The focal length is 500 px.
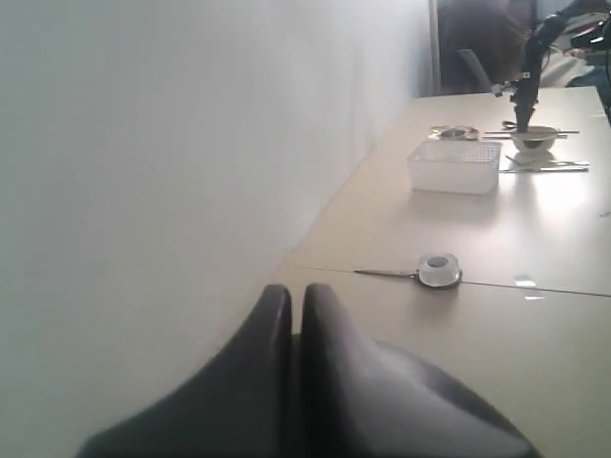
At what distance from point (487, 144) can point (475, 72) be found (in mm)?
1021

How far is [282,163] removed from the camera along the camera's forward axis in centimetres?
100.3

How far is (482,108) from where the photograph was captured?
1752 millimetres

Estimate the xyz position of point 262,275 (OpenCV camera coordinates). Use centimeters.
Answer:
(-8.1, 8.7, 95.9)

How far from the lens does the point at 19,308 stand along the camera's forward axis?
20.39 inches

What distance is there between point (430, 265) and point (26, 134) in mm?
686

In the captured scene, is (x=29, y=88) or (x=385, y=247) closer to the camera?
(x=29, y=88)

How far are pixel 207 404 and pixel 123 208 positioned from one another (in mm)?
601

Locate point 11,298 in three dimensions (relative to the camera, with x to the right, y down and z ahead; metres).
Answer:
(-0.293, 0.069, 0.509)

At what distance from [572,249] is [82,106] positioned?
846 millimetres

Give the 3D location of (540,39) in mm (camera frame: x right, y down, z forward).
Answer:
(589, -476, 1261)

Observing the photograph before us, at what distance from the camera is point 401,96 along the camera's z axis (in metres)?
1.77

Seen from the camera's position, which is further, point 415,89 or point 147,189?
point 415,89

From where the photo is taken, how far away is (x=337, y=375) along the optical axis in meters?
0.08

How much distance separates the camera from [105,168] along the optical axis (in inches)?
23.43

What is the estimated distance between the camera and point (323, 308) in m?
0.10

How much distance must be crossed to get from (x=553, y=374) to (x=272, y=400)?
2.407 ft

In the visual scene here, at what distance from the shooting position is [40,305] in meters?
0.54

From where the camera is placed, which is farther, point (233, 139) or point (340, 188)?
point (340, 188)

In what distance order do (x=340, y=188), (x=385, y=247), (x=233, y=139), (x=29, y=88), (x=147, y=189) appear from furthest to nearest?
(x=340, y=188) > (x=385, y=247) > (x=233, y=139) > (x=147, y=189) > (x=29, y=88)

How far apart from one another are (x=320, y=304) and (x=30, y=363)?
0.53 meters

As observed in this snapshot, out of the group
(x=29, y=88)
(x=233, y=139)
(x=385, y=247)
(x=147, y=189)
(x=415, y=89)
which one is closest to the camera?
(x=29, y=88)

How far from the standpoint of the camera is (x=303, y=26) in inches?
41.37
